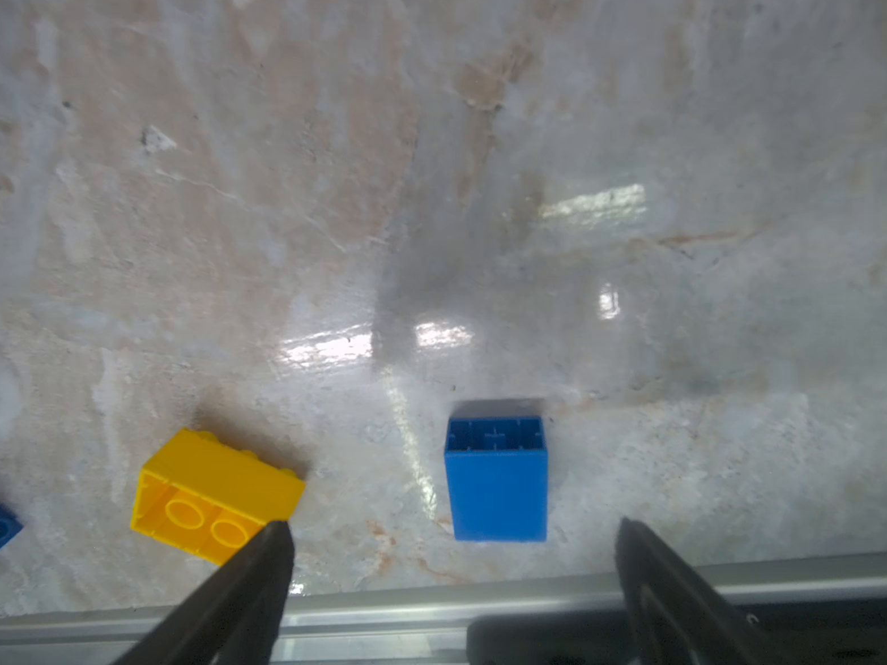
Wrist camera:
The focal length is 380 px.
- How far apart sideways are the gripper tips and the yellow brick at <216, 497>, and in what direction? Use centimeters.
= left 7.6
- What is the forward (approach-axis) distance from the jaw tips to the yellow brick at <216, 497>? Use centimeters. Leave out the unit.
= 2.7
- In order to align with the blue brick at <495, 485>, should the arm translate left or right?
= right
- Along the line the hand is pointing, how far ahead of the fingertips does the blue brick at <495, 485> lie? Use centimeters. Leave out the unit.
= 2.5
